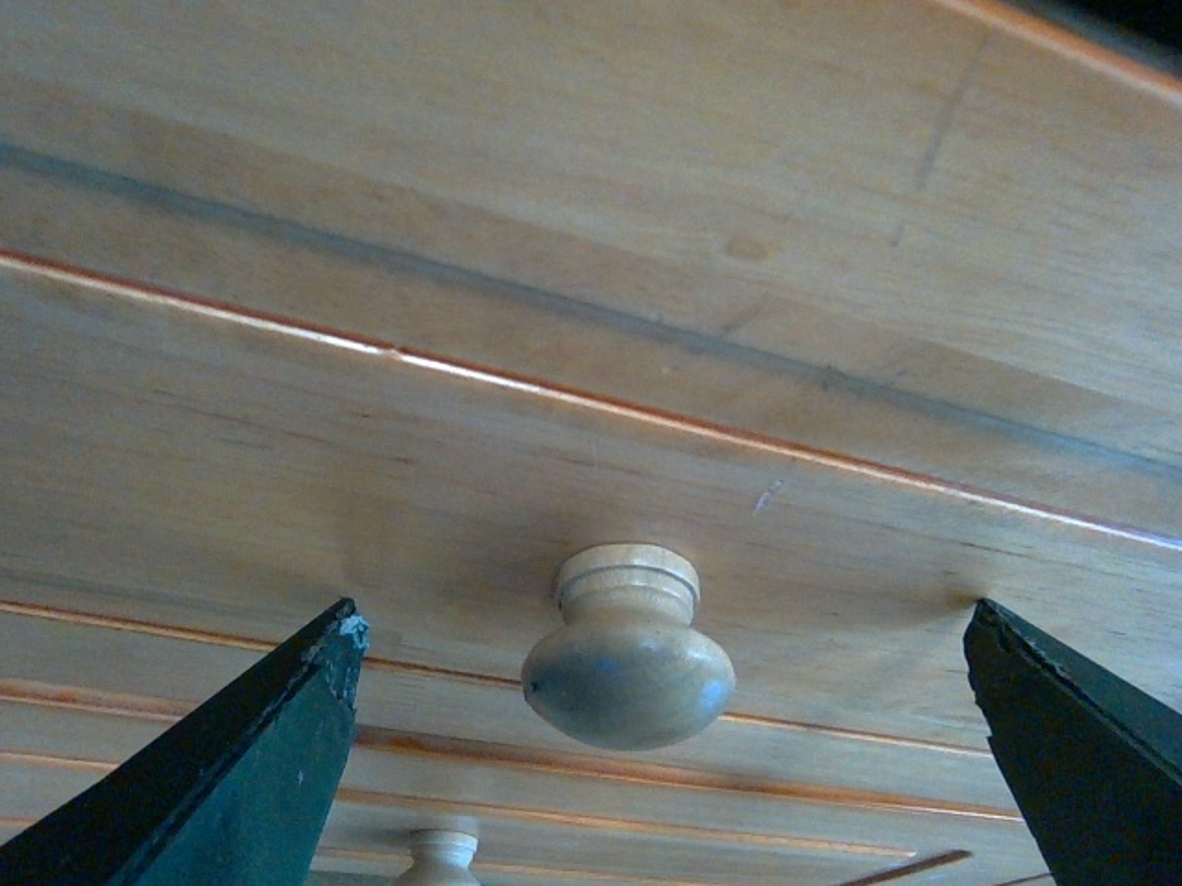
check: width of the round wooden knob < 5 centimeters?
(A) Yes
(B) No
(A) Yes
